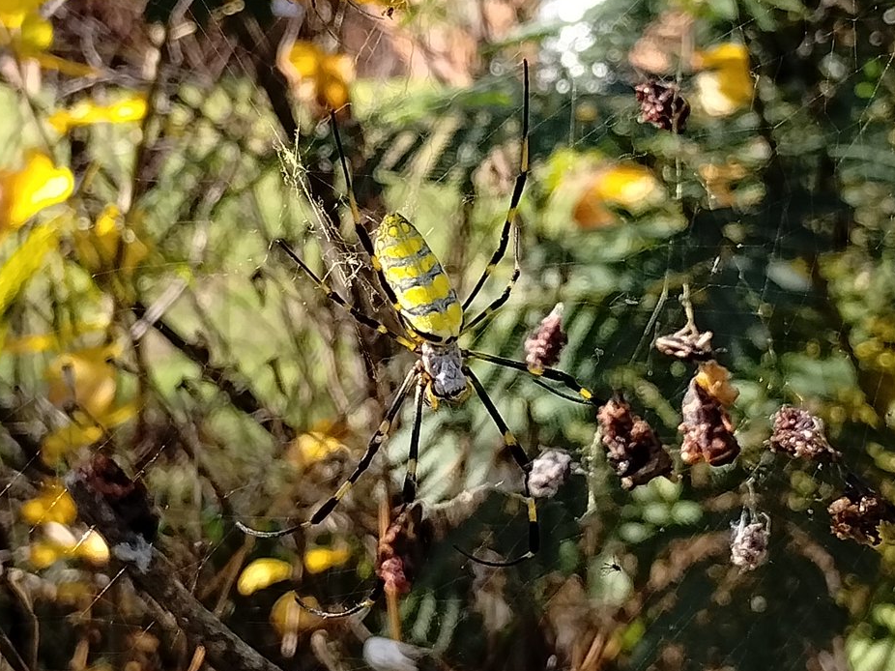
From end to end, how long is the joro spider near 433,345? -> Approximately 7.5 centimeters
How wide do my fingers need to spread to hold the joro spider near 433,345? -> Approximately 4.5 centimeters
